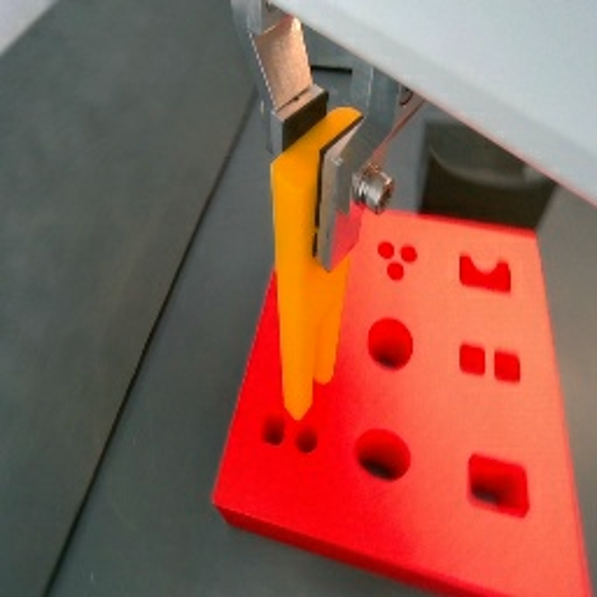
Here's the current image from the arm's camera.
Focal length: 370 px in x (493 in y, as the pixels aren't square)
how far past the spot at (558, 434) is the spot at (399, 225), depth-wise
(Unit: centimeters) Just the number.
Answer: 9.8
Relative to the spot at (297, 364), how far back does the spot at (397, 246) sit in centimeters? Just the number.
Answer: 14.1
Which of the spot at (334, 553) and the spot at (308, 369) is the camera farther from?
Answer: spot at (334, 553)
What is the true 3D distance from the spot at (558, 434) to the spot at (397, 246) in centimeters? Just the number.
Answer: 16.3
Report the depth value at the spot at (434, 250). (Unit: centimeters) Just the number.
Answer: 33.1
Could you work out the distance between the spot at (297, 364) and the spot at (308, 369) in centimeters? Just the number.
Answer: 1.4
